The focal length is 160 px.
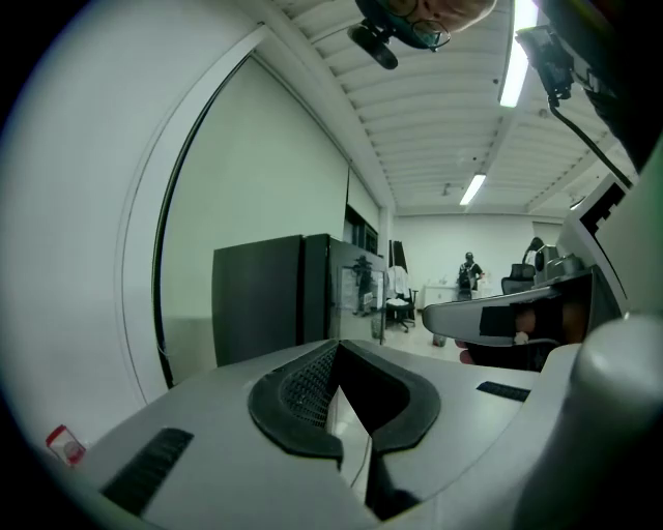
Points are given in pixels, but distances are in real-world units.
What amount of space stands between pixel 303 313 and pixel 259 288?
106mm

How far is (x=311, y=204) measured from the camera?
1.402 metres

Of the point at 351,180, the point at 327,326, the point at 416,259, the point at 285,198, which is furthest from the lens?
the point at 416,259

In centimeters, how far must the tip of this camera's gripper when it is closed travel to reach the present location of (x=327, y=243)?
12.6

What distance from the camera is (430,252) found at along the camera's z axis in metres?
3.904

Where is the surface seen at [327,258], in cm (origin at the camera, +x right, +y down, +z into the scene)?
(-0.8, -0.9, 20.3)

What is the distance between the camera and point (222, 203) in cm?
69.9

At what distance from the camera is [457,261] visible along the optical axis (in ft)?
11.643

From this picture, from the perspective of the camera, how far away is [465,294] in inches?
121.82

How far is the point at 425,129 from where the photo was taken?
1588mm

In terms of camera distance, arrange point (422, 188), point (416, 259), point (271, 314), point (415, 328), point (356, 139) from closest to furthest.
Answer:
point (271, 314) → point (356, 139) → point (415, 328) → point (422, 188) → point (416, 259)

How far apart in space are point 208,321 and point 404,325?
2942 mm

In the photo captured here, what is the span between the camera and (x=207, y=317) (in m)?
0.637

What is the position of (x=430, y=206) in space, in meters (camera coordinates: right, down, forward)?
(2.726, -1.654, 3.871)

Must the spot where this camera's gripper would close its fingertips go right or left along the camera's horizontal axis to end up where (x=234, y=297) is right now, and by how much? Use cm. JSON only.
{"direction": "left", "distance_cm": 23.2}

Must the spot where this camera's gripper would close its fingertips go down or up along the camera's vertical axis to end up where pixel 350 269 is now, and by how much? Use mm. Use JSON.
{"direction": "up", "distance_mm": 45}

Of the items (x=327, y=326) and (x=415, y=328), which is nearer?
(x=327, y=326)

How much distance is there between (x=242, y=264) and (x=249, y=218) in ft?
2.300

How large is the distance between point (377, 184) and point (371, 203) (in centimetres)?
45.5

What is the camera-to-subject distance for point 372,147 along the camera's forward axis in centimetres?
213.6

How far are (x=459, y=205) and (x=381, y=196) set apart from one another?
95.51 inches

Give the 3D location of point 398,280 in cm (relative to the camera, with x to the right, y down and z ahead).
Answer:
(137.6, 32.5, 319.6)

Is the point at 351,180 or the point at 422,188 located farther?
the point at 422,188

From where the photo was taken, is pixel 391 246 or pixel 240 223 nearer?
pixel 240 223

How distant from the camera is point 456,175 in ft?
7.766

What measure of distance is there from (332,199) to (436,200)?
3360 millimetres

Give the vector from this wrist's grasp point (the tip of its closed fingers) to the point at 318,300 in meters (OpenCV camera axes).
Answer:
(-0.028, -0.006, 0.091)
